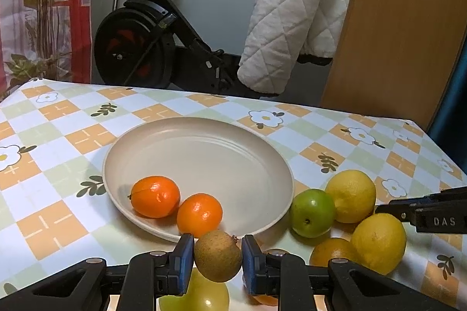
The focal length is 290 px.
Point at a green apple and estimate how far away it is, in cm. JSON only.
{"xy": [311, 211], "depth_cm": 25.1}
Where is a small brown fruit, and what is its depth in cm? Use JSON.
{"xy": [217, 255], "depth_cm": 13.8}
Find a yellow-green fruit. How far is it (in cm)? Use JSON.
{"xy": [378, 238], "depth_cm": 22.0}
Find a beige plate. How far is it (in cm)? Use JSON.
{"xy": [219, 159], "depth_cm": 34.0}
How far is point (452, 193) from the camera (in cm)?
22.4
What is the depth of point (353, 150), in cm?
42.2
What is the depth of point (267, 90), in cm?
86.8
